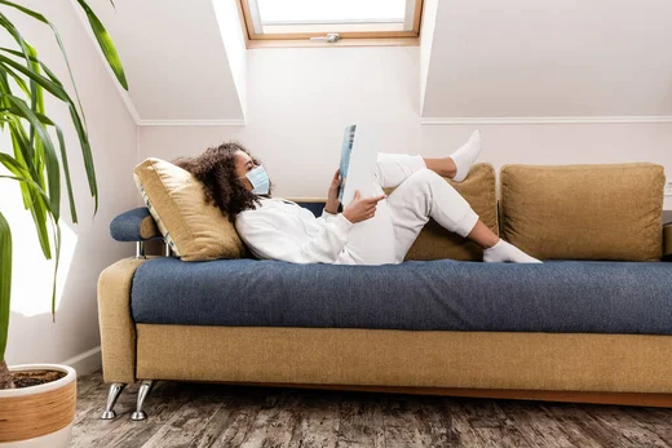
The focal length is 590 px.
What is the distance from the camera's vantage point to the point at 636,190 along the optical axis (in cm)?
234

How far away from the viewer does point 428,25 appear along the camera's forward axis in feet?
8.97

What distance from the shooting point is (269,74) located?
9.76 feet

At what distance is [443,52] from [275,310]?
1.55 meters

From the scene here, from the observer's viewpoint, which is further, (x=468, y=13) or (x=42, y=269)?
(x=468, y=13)

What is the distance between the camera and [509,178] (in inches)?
96.9

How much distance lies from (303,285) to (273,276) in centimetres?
9

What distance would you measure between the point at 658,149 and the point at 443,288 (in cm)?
179

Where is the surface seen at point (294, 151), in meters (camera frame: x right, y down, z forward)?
(-0.21, -0.36, 2.96)

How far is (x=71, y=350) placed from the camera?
2221mm

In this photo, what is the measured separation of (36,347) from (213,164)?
870mm

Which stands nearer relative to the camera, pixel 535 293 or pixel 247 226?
pixel 535 293

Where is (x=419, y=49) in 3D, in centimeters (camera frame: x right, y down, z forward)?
(41, -86, 294)

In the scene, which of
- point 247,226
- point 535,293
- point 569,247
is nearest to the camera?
point 535,293

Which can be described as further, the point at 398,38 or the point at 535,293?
the point at 398,38

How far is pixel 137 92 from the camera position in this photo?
111 inches

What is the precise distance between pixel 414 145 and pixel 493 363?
57.0 inches

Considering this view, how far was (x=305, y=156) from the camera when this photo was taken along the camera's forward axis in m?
2.96

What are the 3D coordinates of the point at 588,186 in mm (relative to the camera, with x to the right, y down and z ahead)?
(1004, -148, 2361)

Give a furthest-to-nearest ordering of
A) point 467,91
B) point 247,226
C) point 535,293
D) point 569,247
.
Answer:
point 467,91 → point 569,247 → point 247,226 → point 535,293

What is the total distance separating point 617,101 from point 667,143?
13.2 inches

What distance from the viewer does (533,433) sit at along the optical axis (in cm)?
160

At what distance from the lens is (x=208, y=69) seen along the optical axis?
272cm
